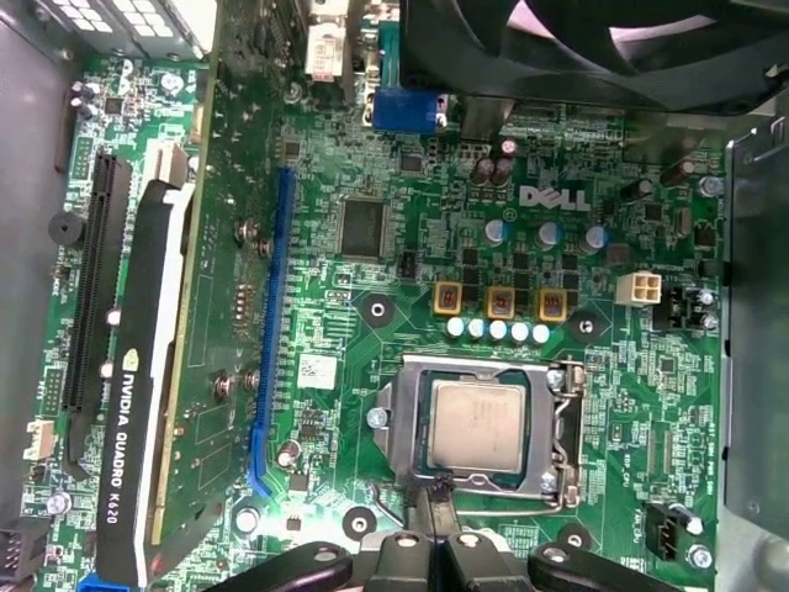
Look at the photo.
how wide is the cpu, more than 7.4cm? no
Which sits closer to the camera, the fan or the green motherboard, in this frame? the fan
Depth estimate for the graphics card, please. 10.4cm
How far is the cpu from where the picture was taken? 16.8cm
